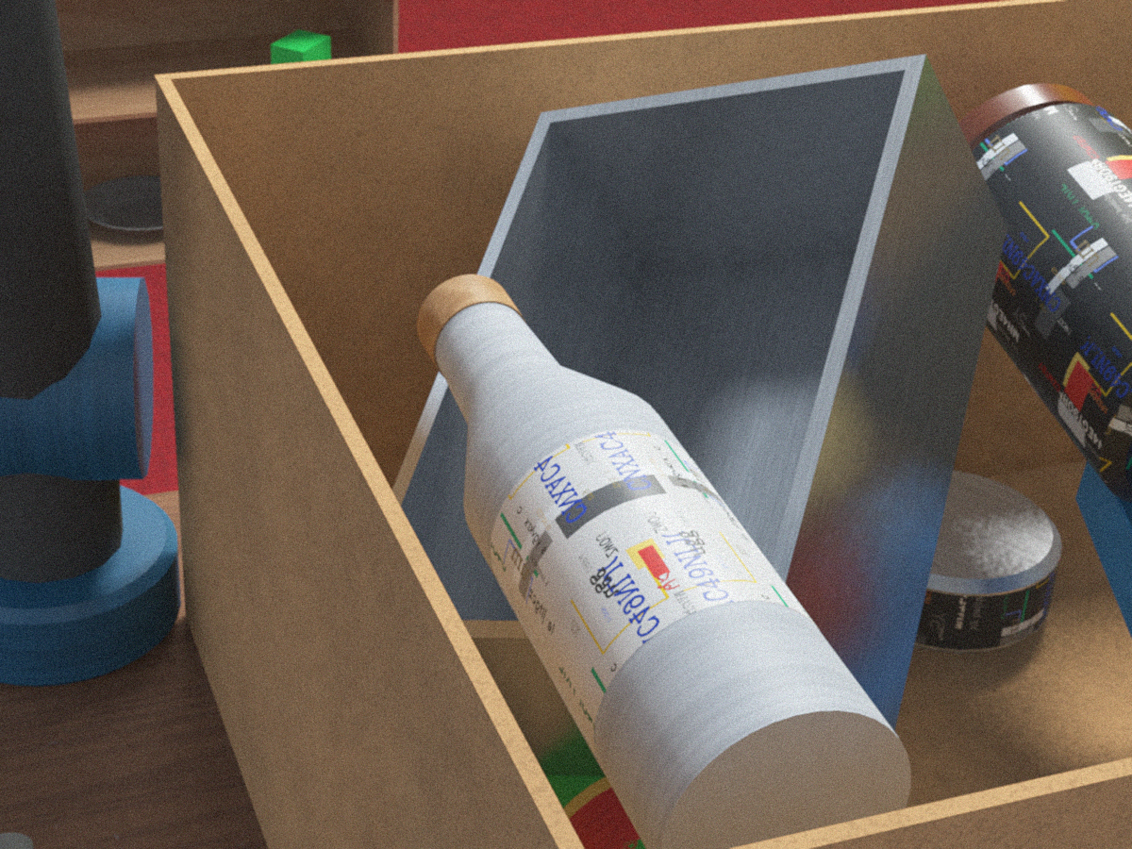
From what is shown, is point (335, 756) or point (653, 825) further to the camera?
point (335, 756)

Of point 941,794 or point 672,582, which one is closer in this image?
point 672,582

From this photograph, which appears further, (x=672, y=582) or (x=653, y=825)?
(x=672, y=582)

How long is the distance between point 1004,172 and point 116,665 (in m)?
0.364

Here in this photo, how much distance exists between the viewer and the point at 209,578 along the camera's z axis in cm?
72.8

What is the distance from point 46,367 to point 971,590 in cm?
34.5

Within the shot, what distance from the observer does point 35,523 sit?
740 millimetres

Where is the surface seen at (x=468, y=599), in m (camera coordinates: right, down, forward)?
(-0.030, 0.054, 0.644)

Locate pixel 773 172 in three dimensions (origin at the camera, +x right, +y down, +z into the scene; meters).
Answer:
(0.068, -0.083, 0.687)

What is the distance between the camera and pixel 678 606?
470mm

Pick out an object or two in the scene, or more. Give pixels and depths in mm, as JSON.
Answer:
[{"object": "bottle", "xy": [651, 600], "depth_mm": 474}]

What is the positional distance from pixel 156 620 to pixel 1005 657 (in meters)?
0.321

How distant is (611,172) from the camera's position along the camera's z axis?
0.710 m

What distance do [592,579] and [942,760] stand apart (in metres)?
0.296

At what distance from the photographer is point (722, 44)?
2.463 ft

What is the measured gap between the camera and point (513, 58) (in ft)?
2.376

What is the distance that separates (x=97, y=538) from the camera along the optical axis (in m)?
0.757

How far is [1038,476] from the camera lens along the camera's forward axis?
91.0 cm
